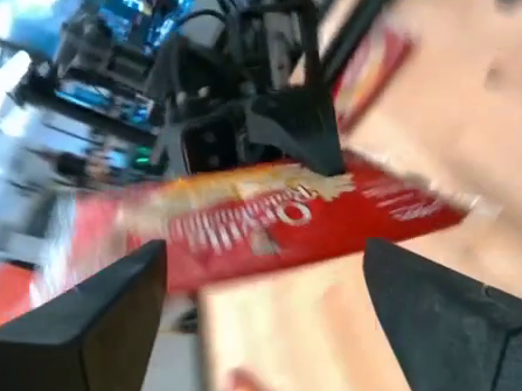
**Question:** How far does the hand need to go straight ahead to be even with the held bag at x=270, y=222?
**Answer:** Approx. 0.06 m

